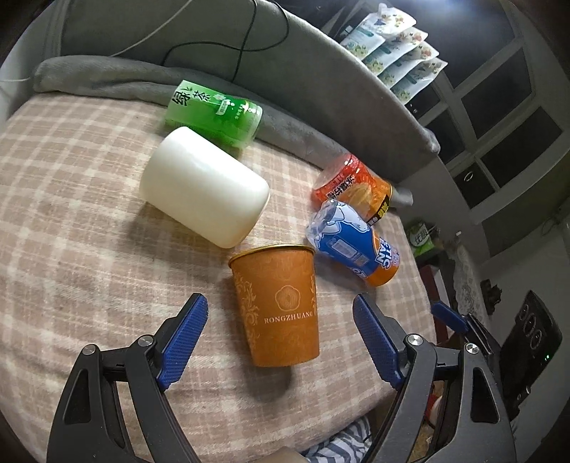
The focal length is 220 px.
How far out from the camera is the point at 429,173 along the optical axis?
0.479 meters

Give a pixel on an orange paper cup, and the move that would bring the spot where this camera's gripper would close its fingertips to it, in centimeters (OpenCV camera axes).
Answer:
(280, 306), offset (0.0, 1.1, 0.9)

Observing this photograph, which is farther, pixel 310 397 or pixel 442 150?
pixel 442 150

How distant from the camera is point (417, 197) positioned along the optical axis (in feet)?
1.884

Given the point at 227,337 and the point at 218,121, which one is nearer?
the point at 227,337

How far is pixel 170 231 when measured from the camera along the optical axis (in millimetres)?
177

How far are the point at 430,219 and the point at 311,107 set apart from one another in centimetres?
66.7

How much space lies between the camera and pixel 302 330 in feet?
0.456

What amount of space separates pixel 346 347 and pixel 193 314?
0.194 meters

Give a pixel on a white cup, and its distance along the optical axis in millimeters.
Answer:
[203,187], 146 millimeters

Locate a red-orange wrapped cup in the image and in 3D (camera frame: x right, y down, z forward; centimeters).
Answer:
[353,189], at (9.6, -6.4, 27.6)

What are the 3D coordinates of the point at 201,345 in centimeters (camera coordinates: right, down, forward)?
(-6.1, 8.3, 14.7)

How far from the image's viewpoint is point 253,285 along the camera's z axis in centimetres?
14.5

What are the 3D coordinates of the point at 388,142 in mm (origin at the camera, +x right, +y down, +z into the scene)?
(228, -201, 395)

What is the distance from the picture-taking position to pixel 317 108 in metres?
0.325

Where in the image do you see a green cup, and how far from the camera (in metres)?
[214,112], 0.216 metres

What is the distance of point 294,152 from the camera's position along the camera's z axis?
1.131 feet

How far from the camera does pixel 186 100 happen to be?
0.646 feet

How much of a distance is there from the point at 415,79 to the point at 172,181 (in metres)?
0.642

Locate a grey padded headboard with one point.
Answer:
[321,89]

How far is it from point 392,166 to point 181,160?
0.481 metres

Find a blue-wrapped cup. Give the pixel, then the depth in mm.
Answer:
(353, 246), 238 mm

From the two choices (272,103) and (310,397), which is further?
(272,103)
